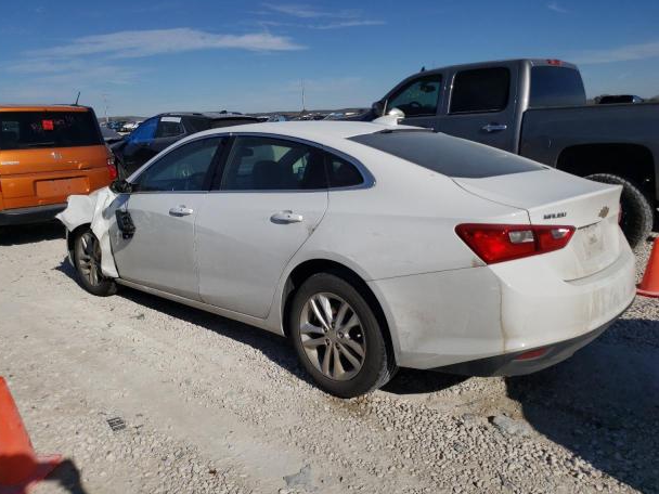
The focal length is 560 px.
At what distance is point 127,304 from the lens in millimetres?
5124

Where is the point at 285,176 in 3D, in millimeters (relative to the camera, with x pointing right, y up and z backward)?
(-278, 449, -3555)

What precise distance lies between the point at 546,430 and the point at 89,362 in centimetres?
297

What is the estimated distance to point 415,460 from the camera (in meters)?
2.71

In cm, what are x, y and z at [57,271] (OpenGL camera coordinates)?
(-308, -28, -637)

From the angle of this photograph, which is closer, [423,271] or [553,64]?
[423,271]

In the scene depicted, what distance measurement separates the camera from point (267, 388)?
3.47 m

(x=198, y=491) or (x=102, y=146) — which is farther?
(x=102, y=146)

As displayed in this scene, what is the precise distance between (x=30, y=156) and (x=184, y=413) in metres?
5.34

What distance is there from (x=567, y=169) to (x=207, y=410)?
461cm

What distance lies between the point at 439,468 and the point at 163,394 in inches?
68.1

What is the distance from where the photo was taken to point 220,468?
2.70 meters

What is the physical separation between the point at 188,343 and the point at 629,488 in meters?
2.95

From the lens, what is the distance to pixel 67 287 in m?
5.73

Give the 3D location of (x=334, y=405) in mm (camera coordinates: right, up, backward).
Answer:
(28, -919, -3237)

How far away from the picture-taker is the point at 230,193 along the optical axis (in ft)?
12.4

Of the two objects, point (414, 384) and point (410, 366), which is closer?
point (410, 366)

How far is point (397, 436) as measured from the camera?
292 centimetres

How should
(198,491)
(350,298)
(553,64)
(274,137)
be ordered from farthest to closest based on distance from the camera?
1. (553,64)
2. (274,137)
3. (350,298)
4. (198,491)

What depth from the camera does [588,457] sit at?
8.74ft

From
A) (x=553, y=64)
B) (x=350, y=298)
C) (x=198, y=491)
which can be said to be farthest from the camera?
(x=553, y=64)

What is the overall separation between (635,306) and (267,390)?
3.02 metres

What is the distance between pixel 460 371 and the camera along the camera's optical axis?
2790 millimetres
